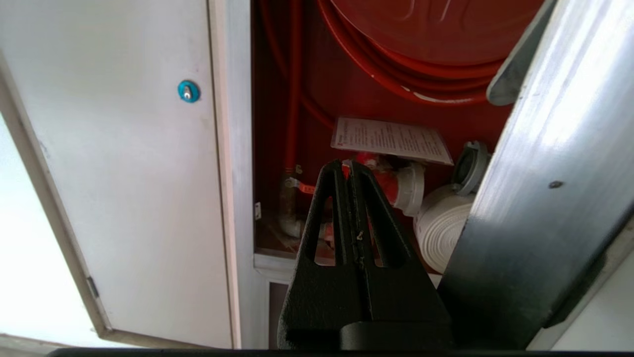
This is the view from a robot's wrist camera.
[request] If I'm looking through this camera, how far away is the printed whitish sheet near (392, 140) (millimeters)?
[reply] About 534 millimeters.
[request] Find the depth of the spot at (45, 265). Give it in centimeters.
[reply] About 105.5 centimeters.
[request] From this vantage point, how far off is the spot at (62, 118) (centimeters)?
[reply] About 79.4 centimeters.
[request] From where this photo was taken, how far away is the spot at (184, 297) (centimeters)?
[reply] About 110.1 centimeters.
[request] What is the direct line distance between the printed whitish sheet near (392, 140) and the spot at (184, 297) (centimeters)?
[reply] About 93.6 centimeters.
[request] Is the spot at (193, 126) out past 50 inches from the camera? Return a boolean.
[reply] False
